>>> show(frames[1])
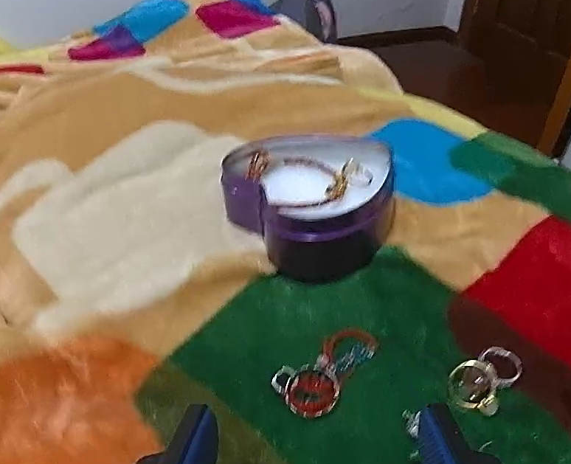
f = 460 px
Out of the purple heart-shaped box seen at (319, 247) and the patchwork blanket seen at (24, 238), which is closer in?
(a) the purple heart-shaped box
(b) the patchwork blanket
(a)
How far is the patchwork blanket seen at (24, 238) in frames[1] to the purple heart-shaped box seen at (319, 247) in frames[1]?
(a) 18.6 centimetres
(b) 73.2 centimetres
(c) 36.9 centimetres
(a)
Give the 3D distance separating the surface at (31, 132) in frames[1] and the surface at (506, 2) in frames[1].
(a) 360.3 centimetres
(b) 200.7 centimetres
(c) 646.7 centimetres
(b)
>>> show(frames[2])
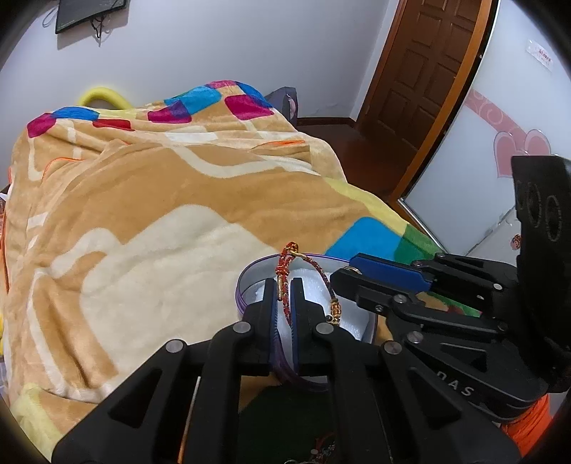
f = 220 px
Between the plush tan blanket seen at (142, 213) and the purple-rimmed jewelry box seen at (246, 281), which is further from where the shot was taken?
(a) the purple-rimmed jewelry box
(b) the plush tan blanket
(b)
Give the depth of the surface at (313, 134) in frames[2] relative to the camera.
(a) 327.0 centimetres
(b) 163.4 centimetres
(b)
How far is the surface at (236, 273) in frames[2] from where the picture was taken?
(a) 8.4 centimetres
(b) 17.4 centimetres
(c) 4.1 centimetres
(b)
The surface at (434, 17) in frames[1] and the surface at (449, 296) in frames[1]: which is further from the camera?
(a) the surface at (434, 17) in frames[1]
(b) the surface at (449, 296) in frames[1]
(a)
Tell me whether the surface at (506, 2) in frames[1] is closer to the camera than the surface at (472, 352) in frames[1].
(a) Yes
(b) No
(b)
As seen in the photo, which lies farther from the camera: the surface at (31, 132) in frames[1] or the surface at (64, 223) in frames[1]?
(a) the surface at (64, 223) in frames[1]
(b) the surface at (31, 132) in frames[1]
(b)
